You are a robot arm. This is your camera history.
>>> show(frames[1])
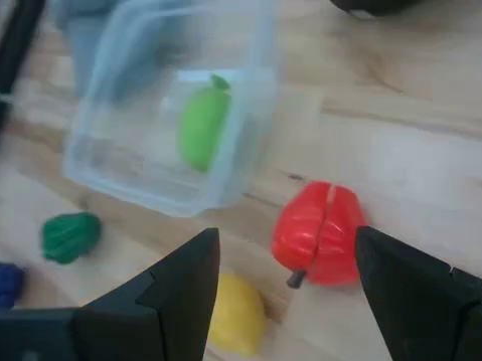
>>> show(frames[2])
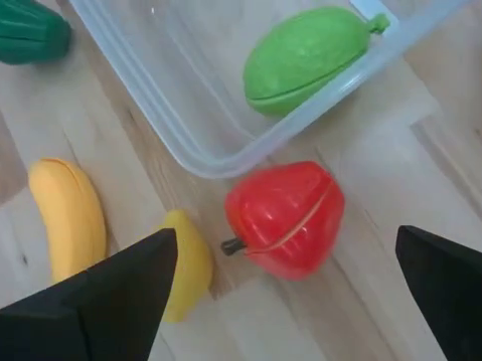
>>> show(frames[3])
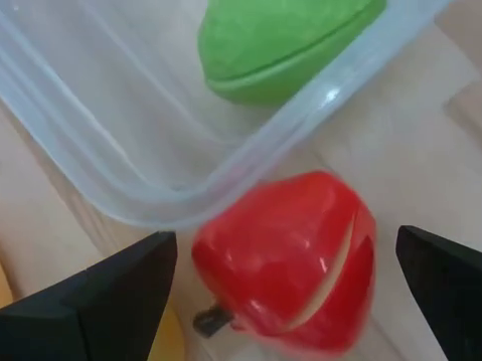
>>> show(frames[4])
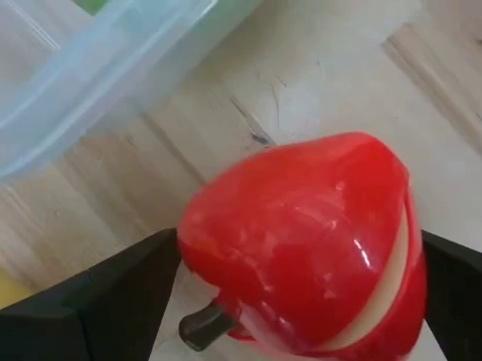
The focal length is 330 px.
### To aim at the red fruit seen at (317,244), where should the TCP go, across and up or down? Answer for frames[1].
2.2cm right / 3.9cm down

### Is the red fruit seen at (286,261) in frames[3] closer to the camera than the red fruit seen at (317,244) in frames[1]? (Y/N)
Y

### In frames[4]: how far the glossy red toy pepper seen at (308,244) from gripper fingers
about 3.8cm

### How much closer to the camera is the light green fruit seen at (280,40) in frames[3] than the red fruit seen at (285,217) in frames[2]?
5.8cm

